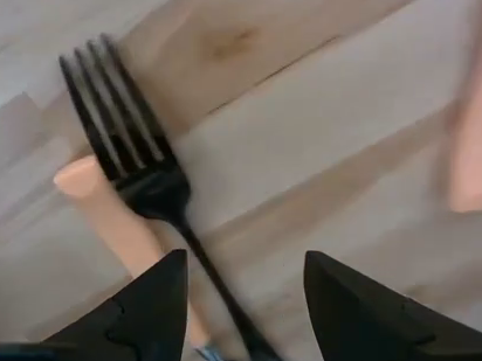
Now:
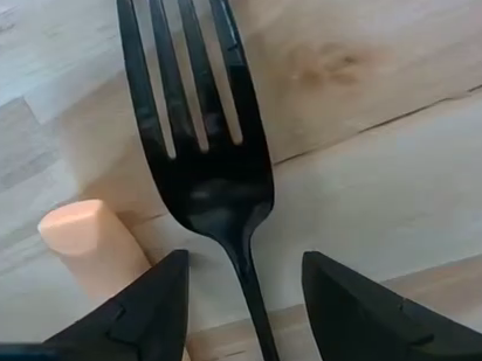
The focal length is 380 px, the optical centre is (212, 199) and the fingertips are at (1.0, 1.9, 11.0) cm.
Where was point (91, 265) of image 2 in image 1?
[93, 205]
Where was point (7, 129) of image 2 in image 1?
[15, 116]
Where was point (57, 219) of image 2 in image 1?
[67, 171]
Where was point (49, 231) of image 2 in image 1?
[63, 180]
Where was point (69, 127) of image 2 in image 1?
[61, 108]
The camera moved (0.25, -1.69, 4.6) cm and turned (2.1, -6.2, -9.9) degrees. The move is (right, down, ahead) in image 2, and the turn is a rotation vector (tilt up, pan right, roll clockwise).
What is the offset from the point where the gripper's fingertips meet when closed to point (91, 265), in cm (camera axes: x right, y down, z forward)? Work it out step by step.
Match in image 1: (93, 205)
Lens distortion: small
With the camera's turn undone = (93, 205) rotated by (-2.1, 6.2, 9.9) degrees = (136, 202)
Disparity in y = 202 - 265 = -63 px
Pixels from centre = 202 - 199 = 3 px
Depth = (focal length * move down - pixels from centre * move ahead) / disparity = (380 * (-1.69) - 3 * 4.6) / (-63) = (-642.2 - 13.8) / (-63) = -656 / (-63) = 10.4 cm
Right of the camera = (x - centre x) * depth / focal length = (91 - 212) * 10.4 / 380 = -3.3 cm
Down from the camera = (y - centre y) * depth / focal length = (265 - 199) * 10.4 / 380 = 1.8 cm
From the fingertips = (right, down, depth) - fingertips = (-3.3, 1.8, 10.4) - (1.0, 1.9, 11.0) = (-4.3, -0.1, -0.6) cm
Between the fingers? maybe
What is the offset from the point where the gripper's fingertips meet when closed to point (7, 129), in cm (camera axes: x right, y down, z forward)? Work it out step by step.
Match in image 1: (15, 116)
Lens distortion: small
With the camera's turn undone = (15, 116) rotated by (-2.1, 6.2, 9.9) degrees = (81, 107)
Disparity in x = 81 - 7 = 74 px
Pixels from centre = 81 - 212 = -131 px
Depth = (focal length * move right - pixels from centre * move ahead) / disparity = (380 * 0.25 - (-131) * 4.6) / 74 = (95 - (-602.6)) / 74 = 697.6 / 74 = 9.4 cm
Right of the camera = (x - centre x) * depth / focal length = (7 - 212) * 9.4 / 380 = -5.1 cm
Down from the camera = (y - centre y) * depth / focal length = (129 - 199) * 9.4 / 380 = -1.7 cm
From the fingertips = (right, down, depth) - fingertips = (-5.1, -1.7, 9.4) - (1.0, 1.9, 11.0) = (-6.1, -3.6, -1.6) cm
Between the fingers? no
